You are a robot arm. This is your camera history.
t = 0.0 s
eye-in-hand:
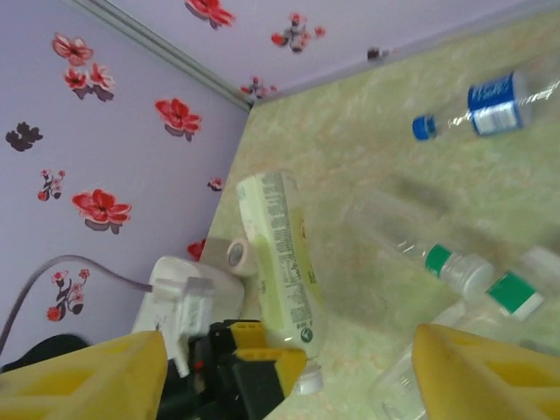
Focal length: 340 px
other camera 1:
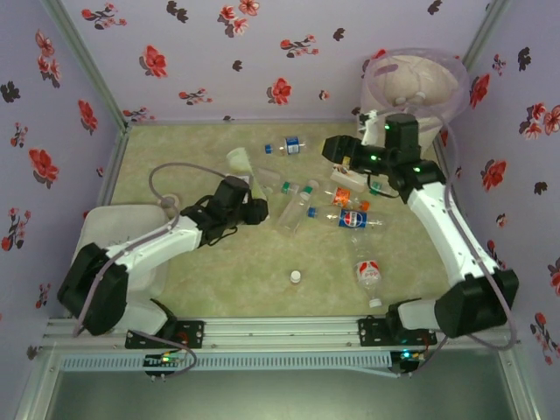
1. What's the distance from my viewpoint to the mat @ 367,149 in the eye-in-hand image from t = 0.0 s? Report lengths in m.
0.515 m.
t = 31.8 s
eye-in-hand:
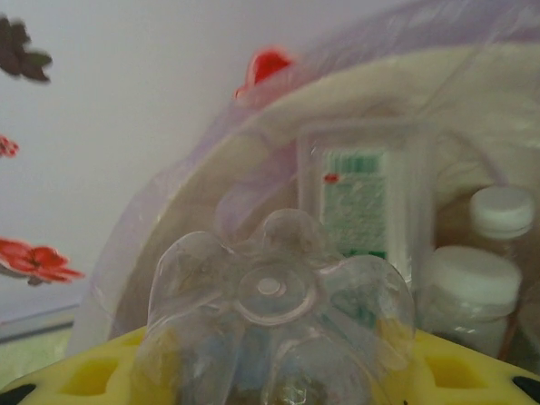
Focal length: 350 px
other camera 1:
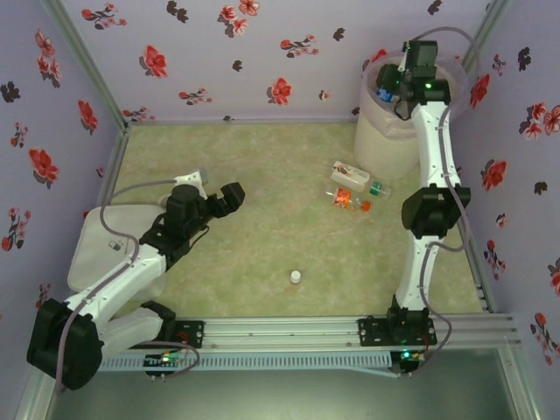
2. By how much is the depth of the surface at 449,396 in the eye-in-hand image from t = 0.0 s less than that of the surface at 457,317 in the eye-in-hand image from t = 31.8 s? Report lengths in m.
0.107 m.
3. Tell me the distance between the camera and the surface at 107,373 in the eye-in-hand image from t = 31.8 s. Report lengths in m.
0.068 m.
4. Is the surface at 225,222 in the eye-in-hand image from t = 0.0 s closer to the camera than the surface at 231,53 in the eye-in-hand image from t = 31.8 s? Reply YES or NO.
NO.
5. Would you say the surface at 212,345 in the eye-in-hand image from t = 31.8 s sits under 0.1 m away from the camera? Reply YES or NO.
YES.
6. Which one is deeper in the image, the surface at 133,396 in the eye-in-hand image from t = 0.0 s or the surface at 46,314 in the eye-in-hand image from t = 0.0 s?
The surface at 46,314 in the eye-in-hand image from t = 0.0 s.
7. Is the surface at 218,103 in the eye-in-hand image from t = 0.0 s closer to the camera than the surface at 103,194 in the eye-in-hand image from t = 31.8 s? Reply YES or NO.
NO.
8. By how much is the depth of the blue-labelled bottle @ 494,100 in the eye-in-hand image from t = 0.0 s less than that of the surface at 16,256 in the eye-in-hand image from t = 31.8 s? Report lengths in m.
0.052 m.
